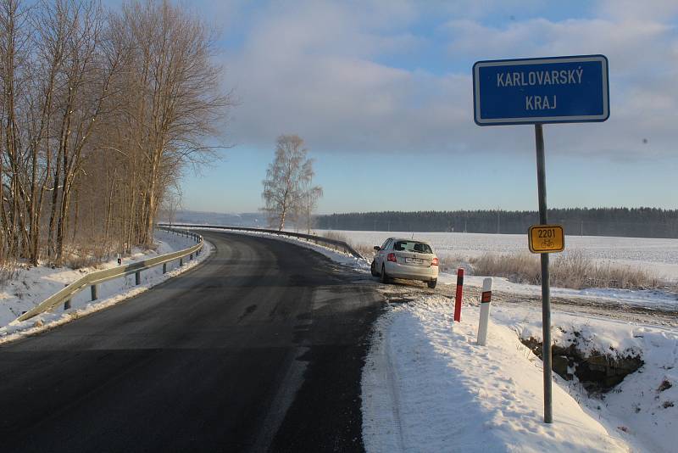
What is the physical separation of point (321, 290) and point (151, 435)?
385 inches

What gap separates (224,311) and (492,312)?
6066mm

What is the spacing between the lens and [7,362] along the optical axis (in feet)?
20.8

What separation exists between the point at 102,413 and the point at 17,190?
12.3m

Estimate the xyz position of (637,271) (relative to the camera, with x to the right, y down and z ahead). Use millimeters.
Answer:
(12997, 1936, 20516)

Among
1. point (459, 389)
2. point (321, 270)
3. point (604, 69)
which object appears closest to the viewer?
point (604, 69)

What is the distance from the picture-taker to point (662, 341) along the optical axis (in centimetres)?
895

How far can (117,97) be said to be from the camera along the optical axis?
1753cm

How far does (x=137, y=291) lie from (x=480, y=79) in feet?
38.3

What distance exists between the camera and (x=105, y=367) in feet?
20.4

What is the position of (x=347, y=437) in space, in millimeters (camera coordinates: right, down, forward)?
(72, 1881, 4211)

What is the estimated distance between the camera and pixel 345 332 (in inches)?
338

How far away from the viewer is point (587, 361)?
30.0 ft

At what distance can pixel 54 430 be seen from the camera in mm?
4262

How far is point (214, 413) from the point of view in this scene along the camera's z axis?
15.5 feet

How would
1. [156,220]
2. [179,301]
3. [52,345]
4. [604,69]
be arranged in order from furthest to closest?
[156,220] > [179,301] > [52,345] > [604,69]

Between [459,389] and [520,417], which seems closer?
[520,417]

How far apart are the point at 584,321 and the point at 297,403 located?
24.3ft

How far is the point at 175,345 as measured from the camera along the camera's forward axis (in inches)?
292

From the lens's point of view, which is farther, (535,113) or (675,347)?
(675,347)

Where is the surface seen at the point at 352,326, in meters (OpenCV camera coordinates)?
(0.27, 1.93, 9.12)

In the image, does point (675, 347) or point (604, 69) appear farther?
point (675, 347)

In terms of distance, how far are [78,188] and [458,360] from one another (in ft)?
63.6
